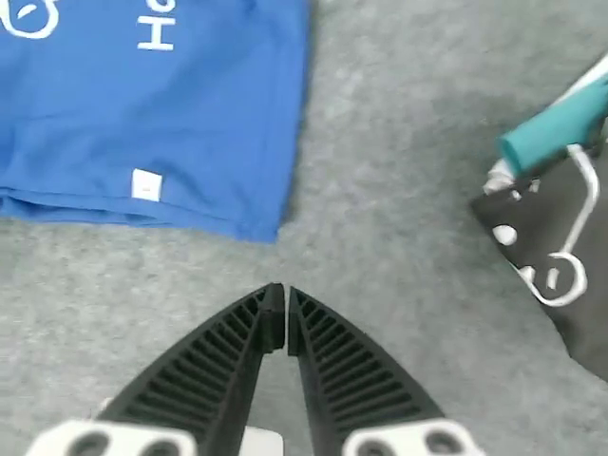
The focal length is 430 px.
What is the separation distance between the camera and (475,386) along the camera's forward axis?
0.270 m

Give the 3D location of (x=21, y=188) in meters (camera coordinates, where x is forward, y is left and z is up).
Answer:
(0.232, 0.158, 0.022)

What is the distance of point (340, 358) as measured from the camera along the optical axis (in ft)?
0.334

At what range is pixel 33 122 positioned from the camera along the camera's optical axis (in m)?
0.235

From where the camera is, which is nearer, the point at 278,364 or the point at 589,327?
the point at 589,327

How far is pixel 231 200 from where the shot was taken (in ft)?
0.768

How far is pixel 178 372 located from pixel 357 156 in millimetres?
184

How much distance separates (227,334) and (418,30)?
0.210 meters

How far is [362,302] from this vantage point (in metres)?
0.261

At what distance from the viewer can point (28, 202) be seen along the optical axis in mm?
236

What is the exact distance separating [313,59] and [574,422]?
28.0cm

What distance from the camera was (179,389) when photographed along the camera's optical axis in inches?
3.44

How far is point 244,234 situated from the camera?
233 mm

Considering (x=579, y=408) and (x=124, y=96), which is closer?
(x=124, y=96)

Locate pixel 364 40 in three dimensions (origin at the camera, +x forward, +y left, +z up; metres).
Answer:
(0.243, -0.029, 0.106)

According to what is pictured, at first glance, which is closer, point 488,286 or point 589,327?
point 589,327

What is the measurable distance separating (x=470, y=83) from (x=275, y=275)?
0.527 feet

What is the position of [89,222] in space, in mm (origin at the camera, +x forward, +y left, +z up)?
(247, 128, 3)

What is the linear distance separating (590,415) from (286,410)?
0.197 metres

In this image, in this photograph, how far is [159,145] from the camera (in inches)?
9.16

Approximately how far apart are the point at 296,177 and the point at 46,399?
19.9 cm
